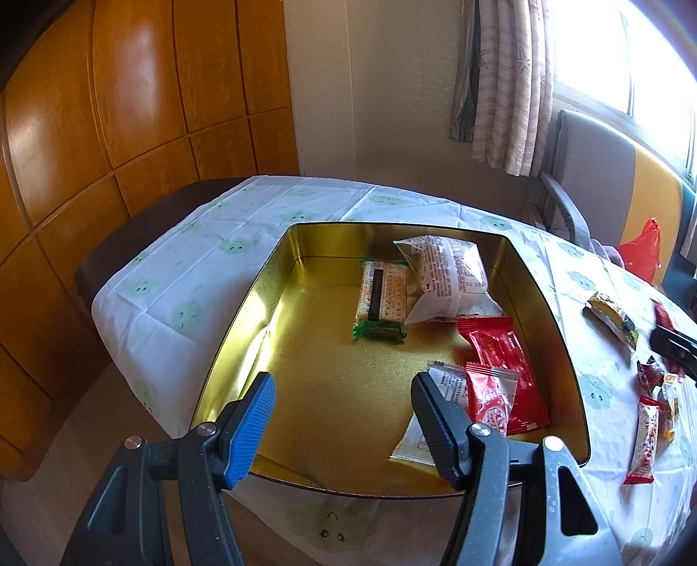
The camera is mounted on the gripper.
> For this image, determine the depth of the surface at (367, 123). [centimetres] Format: JSON
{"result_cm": 123.5}
> Which is nearer to the camera, would you say: the surface at (424, 233) or the surface at (174, 392)? Format: JSON
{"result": "surface at (174, 392)"}
> What is the distance between the surface at (174, 392) and the surface at (174, 416), measured point to point (centimetres)? Format: JSON
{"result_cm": 2.5}
> Estimate the camera's range to the surface at (183, 190). [centimetres] Format: JSON
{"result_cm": 70.4}
> Tell me which of the surface at (214, 279) and the surface at (307, 82) sits nearer to the lens. Format: JSON
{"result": "surface at (214, 279)"}
> How far is the surface at (174, 416) from me, looking through this camera (centimetres)? Format: JSON
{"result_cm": 20.6}
